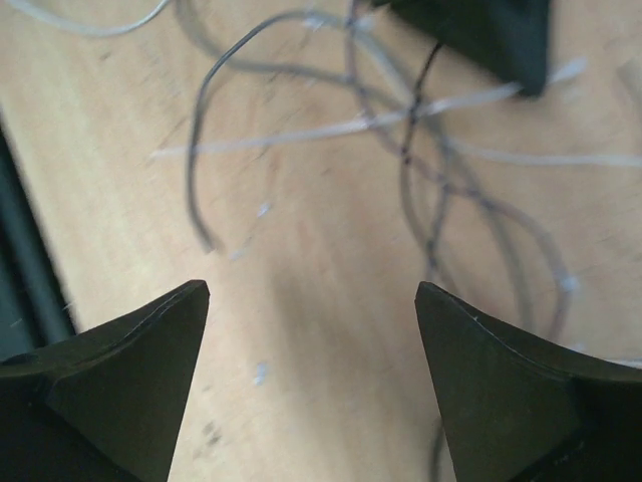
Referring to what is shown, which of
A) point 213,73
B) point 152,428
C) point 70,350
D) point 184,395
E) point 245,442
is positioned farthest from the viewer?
point 213,73

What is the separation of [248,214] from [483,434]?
15.5 cm

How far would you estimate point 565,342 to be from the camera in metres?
0.20

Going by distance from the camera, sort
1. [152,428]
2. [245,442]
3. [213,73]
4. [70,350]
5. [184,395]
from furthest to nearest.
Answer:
[213,73]
[245,442]
[184,395]
[152,428]
[70,350]

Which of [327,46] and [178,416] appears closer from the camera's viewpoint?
[178,416]

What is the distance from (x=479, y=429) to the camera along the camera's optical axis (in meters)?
0.09

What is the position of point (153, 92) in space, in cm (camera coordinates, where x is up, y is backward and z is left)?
(8.4, -21.9, 9.5)

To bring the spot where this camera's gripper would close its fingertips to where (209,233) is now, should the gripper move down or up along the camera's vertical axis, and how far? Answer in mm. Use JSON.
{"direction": "up", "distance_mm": 23}

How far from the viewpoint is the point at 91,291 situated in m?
0.21

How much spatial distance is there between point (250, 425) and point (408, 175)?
15.5cm

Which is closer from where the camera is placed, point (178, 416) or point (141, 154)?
point (178, 416)

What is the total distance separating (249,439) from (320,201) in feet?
0.42

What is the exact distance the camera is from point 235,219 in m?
0.21

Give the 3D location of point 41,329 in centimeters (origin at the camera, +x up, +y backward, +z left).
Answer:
(-4.5, -20.4, 14.8)

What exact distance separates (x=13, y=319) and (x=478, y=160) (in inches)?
10.29

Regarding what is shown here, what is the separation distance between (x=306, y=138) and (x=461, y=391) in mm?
155

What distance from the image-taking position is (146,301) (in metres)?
0.21

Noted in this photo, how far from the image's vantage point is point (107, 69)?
0.22m

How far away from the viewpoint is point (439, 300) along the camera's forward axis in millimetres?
125

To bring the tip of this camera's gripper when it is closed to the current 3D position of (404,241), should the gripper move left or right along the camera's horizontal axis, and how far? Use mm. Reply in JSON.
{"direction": "right", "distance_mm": 49}

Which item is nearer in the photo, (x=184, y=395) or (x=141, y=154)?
(x=184, y=395)

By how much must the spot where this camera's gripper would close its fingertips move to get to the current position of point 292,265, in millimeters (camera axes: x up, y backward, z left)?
(6, -60, 11)

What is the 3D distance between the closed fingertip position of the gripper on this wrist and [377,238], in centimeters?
7.4

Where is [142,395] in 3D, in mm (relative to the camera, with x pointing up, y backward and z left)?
(-36, -93, 43)

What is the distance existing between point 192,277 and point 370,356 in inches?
4.03

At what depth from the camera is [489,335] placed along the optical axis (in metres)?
0.09

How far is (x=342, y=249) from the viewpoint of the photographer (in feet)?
0.69
